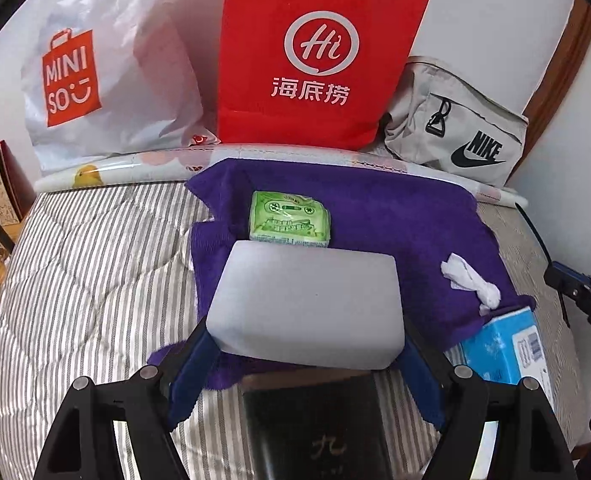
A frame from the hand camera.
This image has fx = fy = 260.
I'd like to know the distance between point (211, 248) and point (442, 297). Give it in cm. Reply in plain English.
The distance is about 23.8 centimeters.

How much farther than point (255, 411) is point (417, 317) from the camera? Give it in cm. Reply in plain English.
Point (417, 317) is 11.3 centimeters farther back.

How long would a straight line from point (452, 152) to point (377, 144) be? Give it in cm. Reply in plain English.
~12.8 centimeters

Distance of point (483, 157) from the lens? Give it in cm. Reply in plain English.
Roughly 34.7 centimeters.

